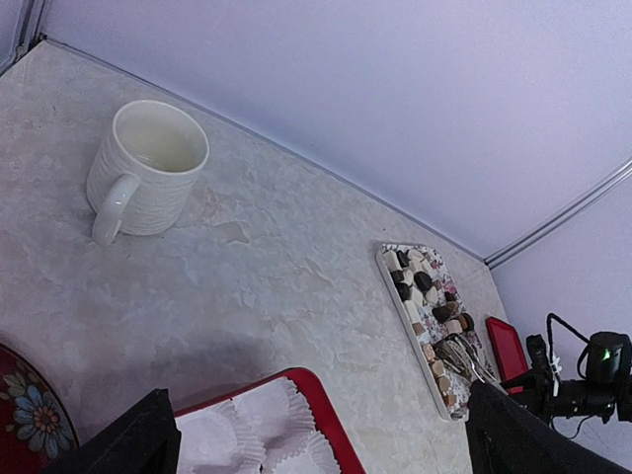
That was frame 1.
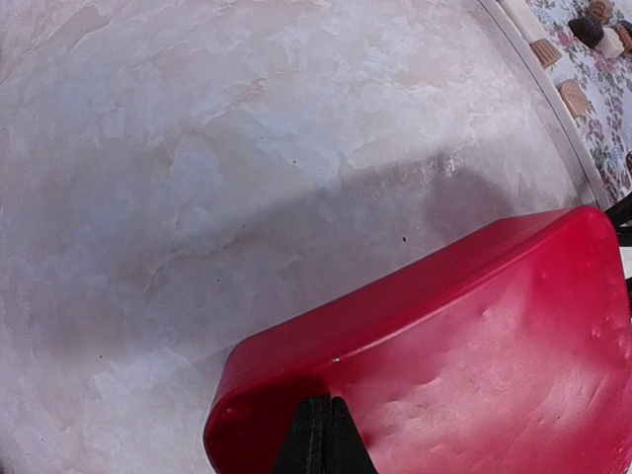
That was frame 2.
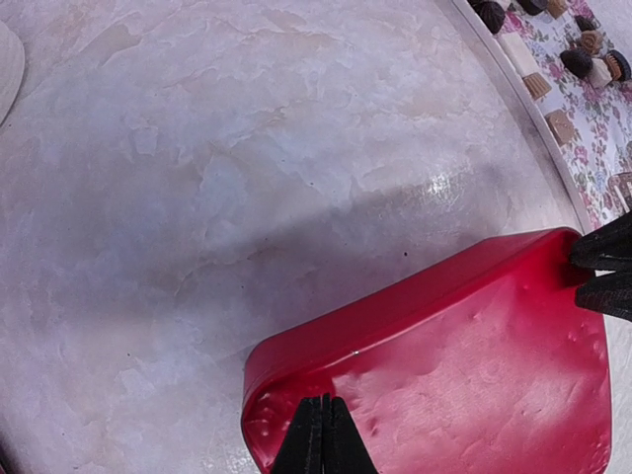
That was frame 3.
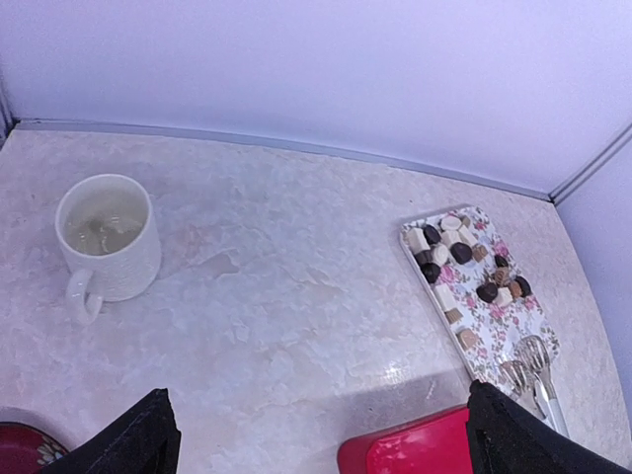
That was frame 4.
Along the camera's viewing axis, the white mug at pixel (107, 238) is 32.2 centimeters out.
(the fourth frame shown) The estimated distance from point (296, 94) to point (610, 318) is 84.2 centimeters.
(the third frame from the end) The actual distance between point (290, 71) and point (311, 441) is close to 16.1 centimeters.
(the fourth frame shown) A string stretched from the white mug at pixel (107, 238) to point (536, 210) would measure 80.4 centimeters.
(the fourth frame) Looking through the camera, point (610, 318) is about 61.0 centimeters away.
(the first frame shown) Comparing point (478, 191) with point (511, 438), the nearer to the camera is point (511, 438).
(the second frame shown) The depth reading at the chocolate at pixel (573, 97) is 18.1 centimeters.
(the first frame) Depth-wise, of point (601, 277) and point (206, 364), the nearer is point (206, 364).
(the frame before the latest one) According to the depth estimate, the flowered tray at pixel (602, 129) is 23.4 centimeters from the camera.
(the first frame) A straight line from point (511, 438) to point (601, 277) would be 92.9 centimeters long.
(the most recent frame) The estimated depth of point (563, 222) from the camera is 77.1 centimeters.
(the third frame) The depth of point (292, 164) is 18.3 centimeters.
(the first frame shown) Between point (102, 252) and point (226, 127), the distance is 27.5 centimeters.
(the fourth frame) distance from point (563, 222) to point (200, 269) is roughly 88.7 centimeters
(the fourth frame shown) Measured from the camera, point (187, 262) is 35.5 centimeters away.
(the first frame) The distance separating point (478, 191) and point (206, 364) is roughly 66.5 centimeters.
